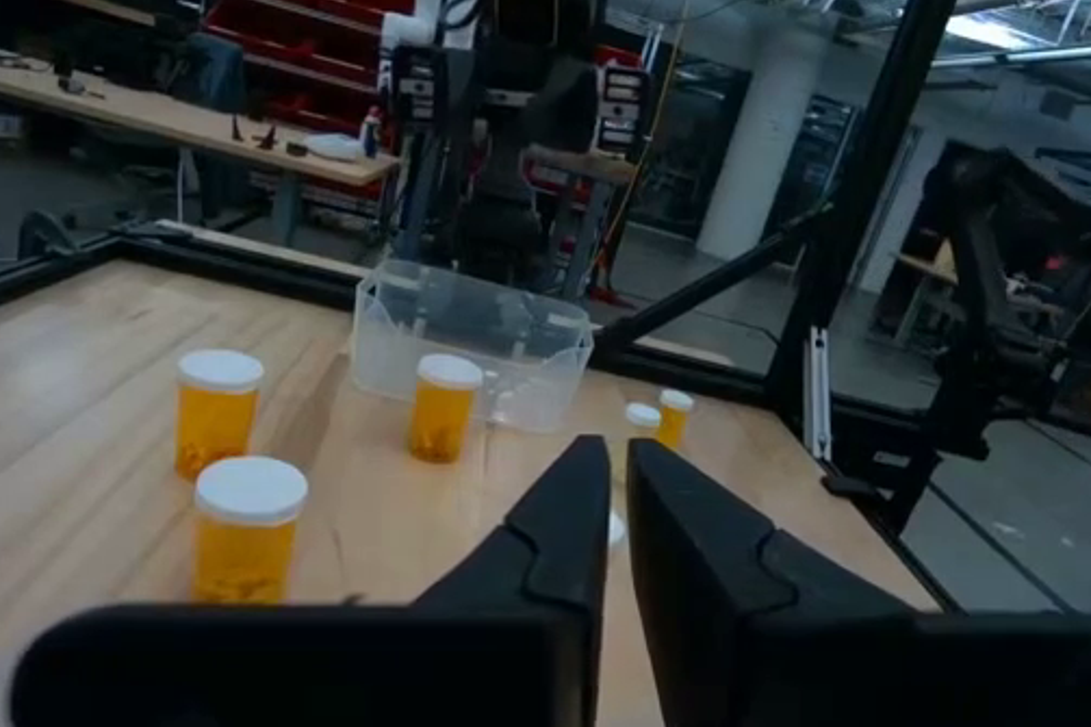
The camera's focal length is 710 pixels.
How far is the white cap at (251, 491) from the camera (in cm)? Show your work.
Actual span ≈ 4.3 cm
Opposite edges: (196, 491), (306, 491)
Apparent span = 306 - 196 = 110 px
Depth = focal length · actual span / apparent span = 710 · 4.3 / 110 = 27.8 cm
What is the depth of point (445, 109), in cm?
46.5
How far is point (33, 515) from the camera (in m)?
0.33
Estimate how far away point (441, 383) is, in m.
0.47
